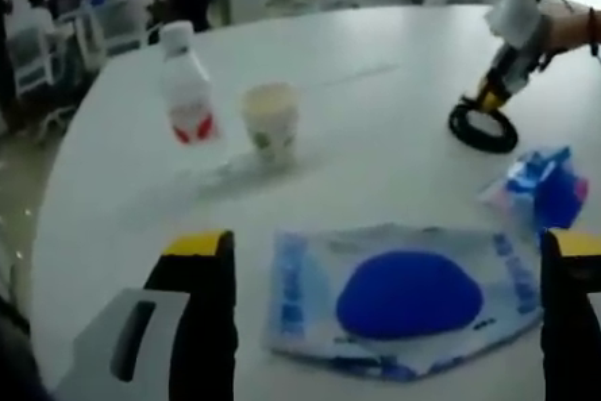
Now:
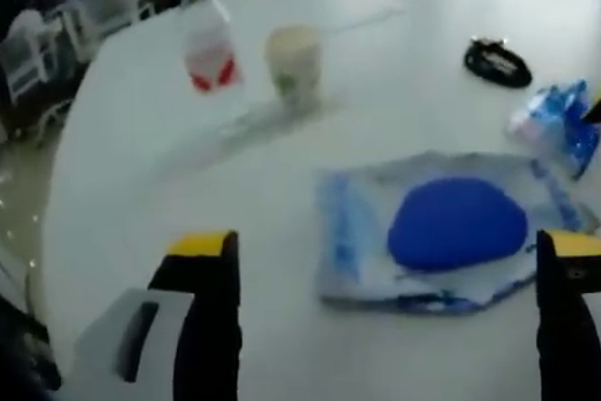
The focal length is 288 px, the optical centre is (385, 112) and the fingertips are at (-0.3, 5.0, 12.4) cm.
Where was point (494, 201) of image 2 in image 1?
[449, 277]
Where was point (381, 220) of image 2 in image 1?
[332, 286]
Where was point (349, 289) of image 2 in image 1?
[294, 345]
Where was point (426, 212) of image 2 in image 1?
[377, 283]
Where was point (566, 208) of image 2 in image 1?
[524, 288]
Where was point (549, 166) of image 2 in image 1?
[513, 242]
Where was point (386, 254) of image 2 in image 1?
[333, 319]
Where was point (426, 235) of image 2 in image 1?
[374, 305]
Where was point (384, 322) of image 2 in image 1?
[327, 378]
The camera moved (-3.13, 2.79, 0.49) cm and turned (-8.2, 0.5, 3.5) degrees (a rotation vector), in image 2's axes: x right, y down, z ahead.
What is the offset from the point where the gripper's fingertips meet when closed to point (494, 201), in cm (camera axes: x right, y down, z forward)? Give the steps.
In image 1: (449, 277)
Lens distortion: significant, but it mostly cancels in the depth
Corrected for the turn = (449, 277) rotated by (8.2, -0.5, -3.5) degrees = (450, 222)
Parallax in x = 450 − 494 = -44 px
Pixels from centre = 450 − 385 = 65 px
Depth = (focal length × move right − pixels from centre × move ahead) / parallax = (288 × (-3.13) − 65 × 0.49) / (-44) = (-901.44 − 31.85) / (-44) = -933.29 / (-44) = 21.2 cm
Right of the camera ≈ 8.8 cm
Down from the camera ≈ 7.2 cm
From the fingertips = (right, down, depth) − fingertips = (8.8, 7.2, 21.2) − (-0.3, 5.0, 12.4) = (9.1, 2.2, 8.8) cm
Between the fingers? no
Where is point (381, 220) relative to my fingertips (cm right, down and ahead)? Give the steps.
In image 1: (332, 286)
Lens distortion: too large to triangulate
Depth by eye ≈ 19.7 cm
Right of the camera ≈ -0.3 cm
Down from the camera ≈ 7.8 cm
From the fingertips = (right, down, depth) − fingertips = (-0.3, 7.8, 19.7) − (-0.3, 5.0, 12.4) = (0.0, 2.8, 7.3) cm
Between the fingers? no
